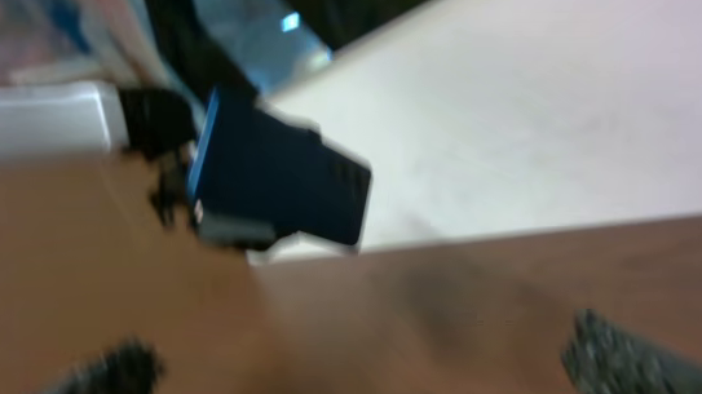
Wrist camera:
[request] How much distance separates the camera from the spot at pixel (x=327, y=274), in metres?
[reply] 0.833 m
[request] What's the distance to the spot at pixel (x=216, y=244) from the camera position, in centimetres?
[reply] 32.0 cm
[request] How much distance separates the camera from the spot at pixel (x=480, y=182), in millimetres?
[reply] 664 mm
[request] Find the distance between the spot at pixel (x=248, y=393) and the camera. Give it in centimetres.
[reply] 55.1 cm
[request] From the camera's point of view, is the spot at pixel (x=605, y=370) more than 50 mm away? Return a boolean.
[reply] true
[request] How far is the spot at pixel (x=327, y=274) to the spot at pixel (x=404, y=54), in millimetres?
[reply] 434 mm
